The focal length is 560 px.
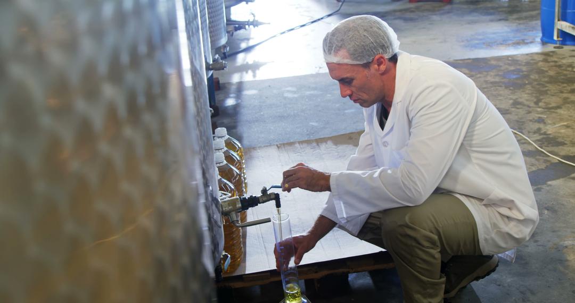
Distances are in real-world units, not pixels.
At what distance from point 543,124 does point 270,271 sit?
2567 mm

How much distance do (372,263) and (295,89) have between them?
3.26m

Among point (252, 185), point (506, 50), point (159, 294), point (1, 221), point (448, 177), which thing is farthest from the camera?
point (506, 50)

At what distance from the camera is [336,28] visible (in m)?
2.05

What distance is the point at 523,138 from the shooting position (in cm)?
365

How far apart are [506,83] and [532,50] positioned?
1275 mm

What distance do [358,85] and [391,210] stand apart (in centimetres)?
48

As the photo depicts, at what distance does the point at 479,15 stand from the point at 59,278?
820 cm

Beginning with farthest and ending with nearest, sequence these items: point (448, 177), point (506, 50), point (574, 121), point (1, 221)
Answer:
point (506, 50) → point (574, 121) → point (448, 177) → point (1, 221)

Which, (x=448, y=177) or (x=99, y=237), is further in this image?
(x=448, y=177)

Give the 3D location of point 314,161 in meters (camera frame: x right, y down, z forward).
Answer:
(0.16, 0.06, 3.26)

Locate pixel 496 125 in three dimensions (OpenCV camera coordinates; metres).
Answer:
(0.77, -0.10, 2.06)

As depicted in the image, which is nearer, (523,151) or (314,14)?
(523,151)

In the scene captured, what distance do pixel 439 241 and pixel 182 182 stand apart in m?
1.60

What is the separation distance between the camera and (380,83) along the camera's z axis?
6.89 feet

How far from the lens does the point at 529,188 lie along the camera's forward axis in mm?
2059

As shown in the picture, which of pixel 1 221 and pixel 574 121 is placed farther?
pixel 574 121

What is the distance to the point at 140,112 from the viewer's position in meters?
0.45

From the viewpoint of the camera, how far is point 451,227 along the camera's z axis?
78.8 inches

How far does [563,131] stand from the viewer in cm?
371

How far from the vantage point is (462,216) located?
6.65 feet

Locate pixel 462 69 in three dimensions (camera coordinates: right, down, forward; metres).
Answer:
(1.66, -0.78, 5.28)

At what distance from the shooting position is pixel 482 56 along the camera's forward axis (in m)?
5.72
